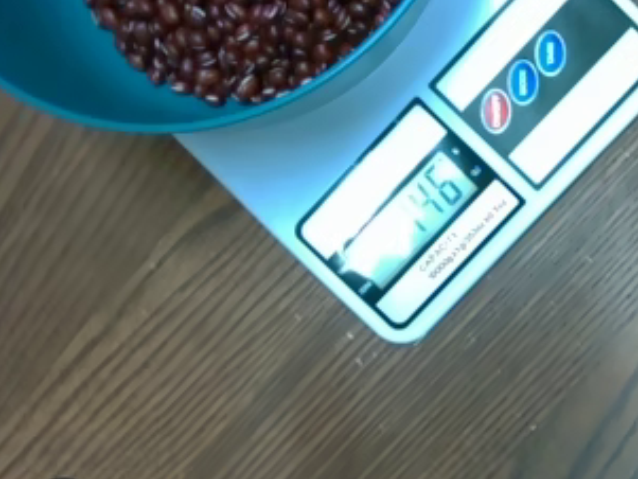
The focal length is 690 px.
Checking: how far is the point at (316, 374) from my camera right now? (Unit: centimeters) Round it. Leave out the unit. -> 28
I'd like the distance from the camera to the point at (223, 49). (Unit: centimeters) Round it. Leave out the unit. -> 24
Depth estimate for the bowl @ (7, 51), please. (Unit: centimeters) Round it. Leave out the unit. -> 22
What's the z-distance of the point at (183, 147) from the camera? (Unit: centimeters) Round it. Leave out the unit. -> 27
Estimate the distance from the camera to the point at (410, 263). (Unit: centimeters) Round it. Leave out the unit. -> 25
